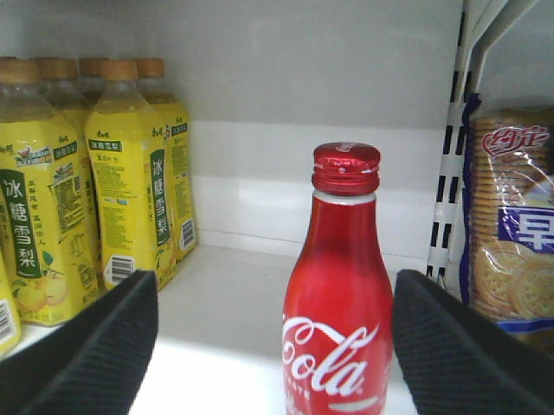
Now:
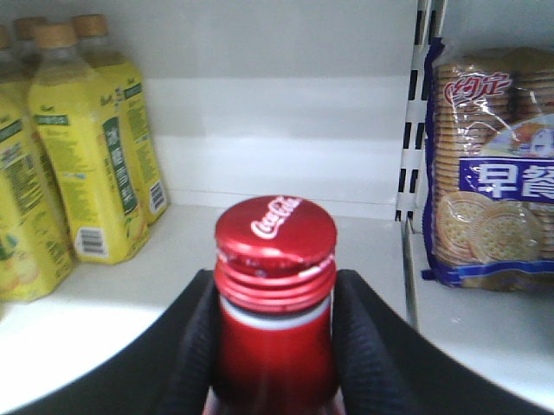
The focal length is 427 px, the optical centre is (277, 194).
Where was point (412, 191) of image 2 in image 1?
[445, 246]
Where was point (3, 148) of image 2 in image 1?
[56, 165]
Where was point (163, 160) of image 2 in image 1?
[196, 199]
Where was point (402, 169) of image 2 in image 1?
[435, 223]
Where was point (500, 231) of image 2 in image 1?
[543, 284]
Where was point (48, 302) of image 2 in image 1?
hidden
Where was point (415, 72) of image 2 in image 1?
[450, 127]
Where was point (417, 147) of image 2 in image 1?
[451, 201]
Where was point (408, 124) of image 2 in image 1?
[442, 177]
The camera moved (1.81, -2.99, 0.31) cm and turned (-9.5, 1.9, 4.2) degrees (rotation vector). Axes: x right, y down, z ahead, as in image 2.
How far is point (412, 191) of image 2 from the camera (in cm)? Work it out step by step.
Same point in image 1: (445, 246)
Lens distortion: small
Without the rotation = (445, 246) rotated by (9.5, -1.9, -4.2) degrees = (429, 163)
Disparity in y = 163 - 191 = -28 px
Pixels from centre = 163 - 194 = -31 px
Depth = (focal length × move down - pixels from centre × move ahead) / disparity = (427 × (-2.99) - (-31) × 0.31) / (-28) = (-1276.73 - (-9.61)) / (-28) = -1267.12 / (-28) = 45.3 cm
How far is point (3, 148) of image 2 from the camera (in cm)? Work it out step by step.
Same point in image 1: (56, 165)
Lens distortion: small
Without the rotation = (56, 165) rotated by (9.5, -1.9, -4.2) degrees = (28, 109)
Disparity in y = 109 - 148 = -39 px
Pixels from centre = 109 - 194 = -85 px
Depth = (focal length × move down - pixels from centre × move ahead) / disparity = (427 × (-2.99) - (-85) × 0.31) / (-39) = (-1276.73 - (-26.35)) / (-39) = -1250.38 / (-39) = 32.1 cm
